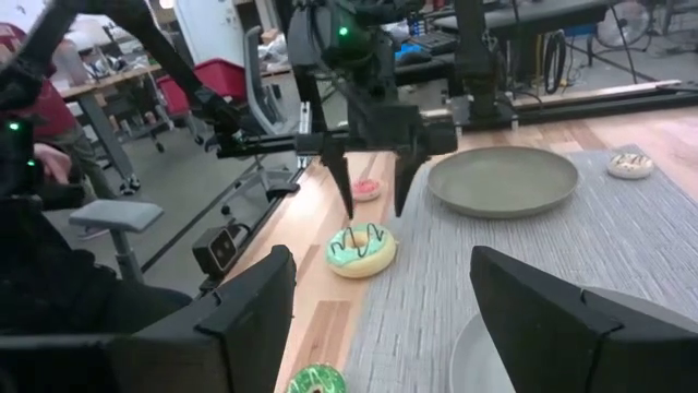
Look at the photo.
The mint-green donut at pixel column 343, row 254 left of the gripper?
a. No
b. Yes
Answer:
b
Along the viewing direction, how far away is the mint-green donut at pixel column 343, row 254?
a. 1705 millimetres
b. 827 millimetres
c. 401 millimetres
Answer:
c
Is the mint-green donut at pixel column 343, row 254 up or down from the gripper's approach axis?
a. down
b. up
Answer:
a
